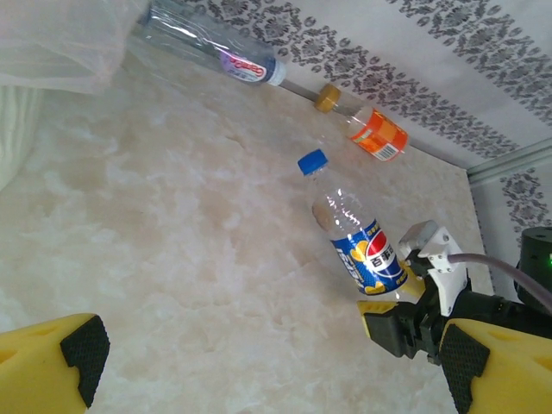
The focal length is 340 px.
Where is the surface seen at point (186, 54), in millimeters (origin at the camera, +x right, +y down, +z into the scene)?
(-101, -186, 406)

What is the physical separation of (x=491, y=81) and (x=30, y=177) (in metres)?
0.626

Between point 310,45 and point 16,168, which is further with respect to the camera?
point 310,45

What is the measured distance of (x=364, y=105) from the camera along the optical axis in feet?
1.870

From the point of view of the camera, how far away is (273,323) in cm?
37.5

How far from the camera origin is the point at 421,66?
49.4 centimetres

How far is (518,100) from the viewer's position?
1.884ft

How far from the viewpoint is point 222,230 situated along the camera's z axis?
37.3cm

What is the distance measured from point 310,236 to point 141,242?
0.213 meters

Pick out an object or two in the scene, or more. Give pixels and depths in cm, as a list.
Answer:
- blue-labelled bottle [366,250]: 36.0 cm

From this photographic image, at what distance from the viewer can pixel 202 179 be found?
37.8 centimetres

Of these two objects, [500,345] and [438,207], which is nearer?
[500,345]

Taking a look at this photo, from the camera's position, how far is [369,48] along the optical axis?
458 millimetres

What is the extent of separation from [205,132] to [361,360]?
1.131 feet

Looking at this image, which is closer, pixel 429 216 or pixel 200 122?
pixel 200 122

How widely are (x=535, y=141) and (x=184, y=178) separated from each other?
742 millimetres

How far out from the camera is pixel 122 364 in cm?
28.3

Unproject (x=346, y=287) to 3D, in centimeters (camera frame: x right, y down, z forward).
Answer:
(10.2, 10.4, 45.3)
